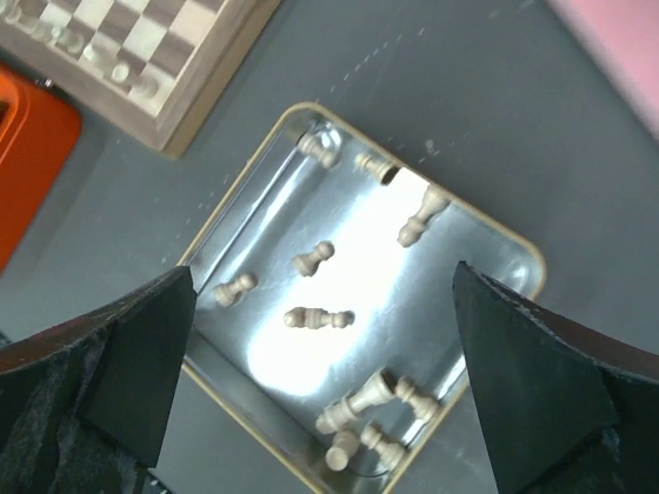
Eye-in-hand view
Lateral shift needed to align the end effector with the pale pawn at x=306, y=264? Tell me briefly.
About 0.7 inches to the left.
Does the end effector need a leftward or rightward shift to align with the chessboard at x=175, y=2? Tell me briefly.
Left, as far as I can tell.
Report the distance the pale pawn at x=306, y=264 lies ahead of the fingertips along the gripper's heading. Tell me briefly.
3.9 inches in the pointing direction.
